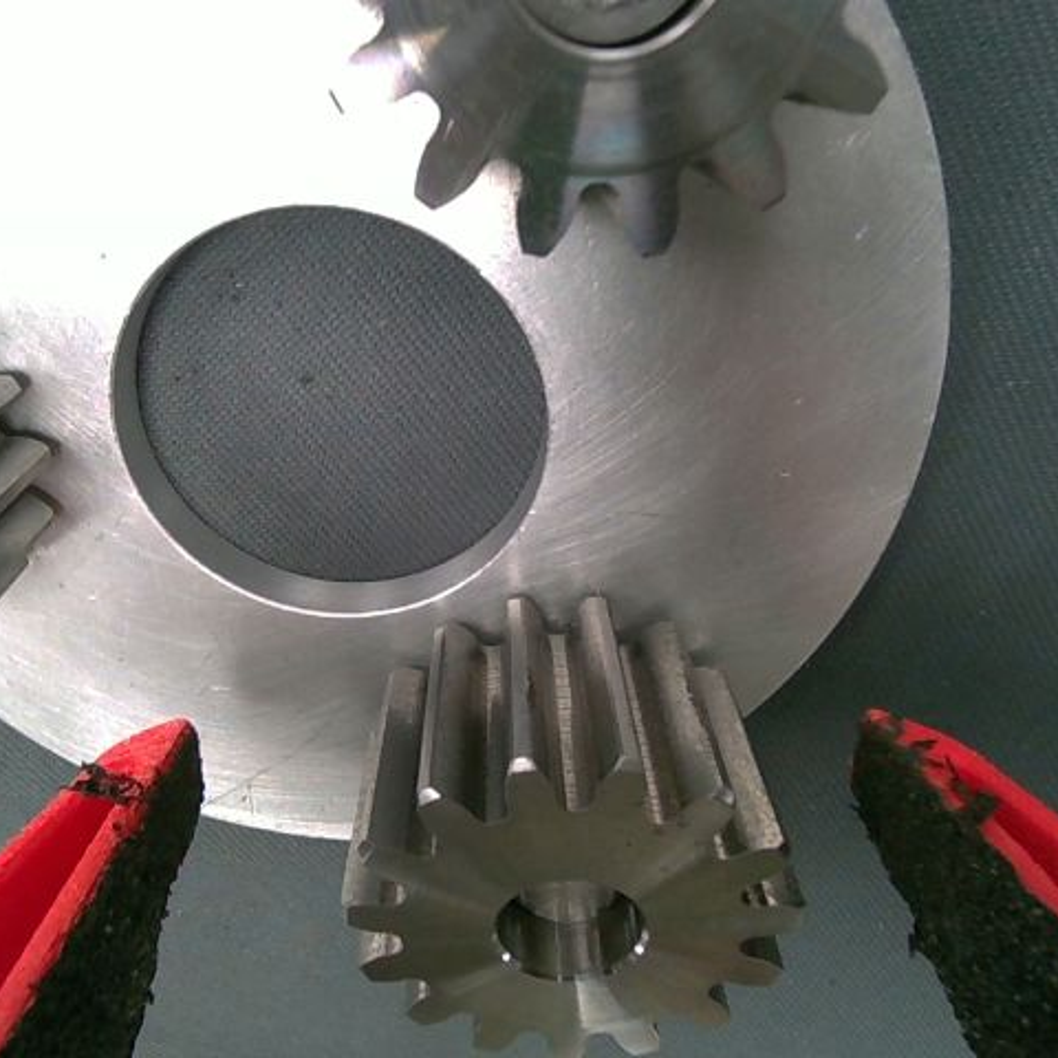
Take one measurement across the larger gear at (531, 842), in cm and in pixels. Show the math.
Real size: about 4.6 cm
Endpoints: (346, 911), (754, 761)
Apparent size = sqrt((754 - 346)^2 + (911 - 761)^2) = 435 px
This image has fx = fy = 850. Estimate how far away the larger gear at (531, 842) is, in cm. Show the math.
Distance = focal length * real size / apparent size = 850 * 4.6 / 435 = 9.0 cm
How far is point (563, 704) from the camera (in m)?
0.092
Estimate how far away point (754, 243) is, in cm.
8.5
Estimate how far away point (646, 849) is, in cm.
8.3
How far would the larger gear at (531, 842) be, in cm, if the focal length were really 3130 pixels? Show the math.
Distance = focal length * real size / apparent size = 3130 * 4.6 / 435 = 33.1 cm
